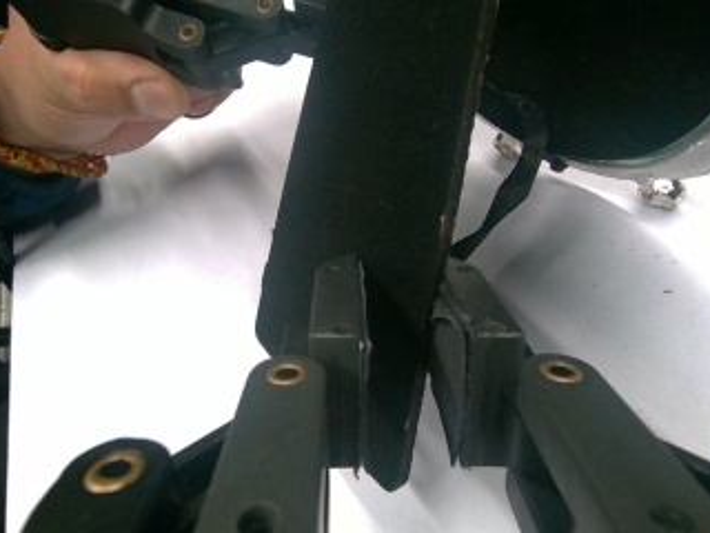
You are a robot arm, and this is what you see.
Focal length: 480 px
Is the spot at (x=211, y=371) nearer than 12 centimetres to the camera or not?
[1] No [2] Yes
1
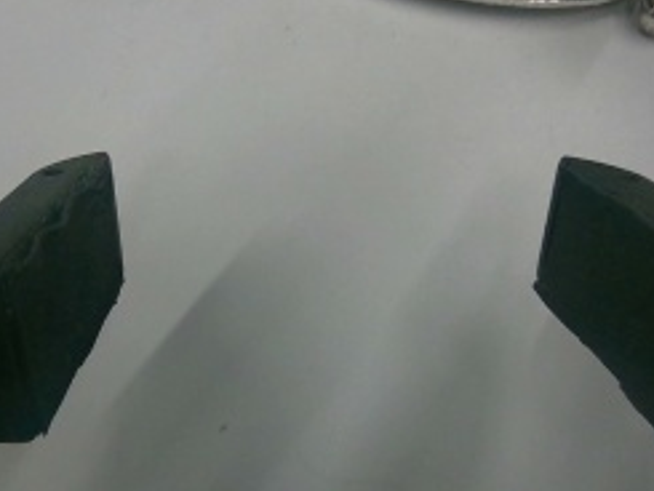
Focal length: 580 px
Is the spot at (x=94, y=38) nearer than 10 centimetres to the camera or not?
[1] No [2] Yes
1
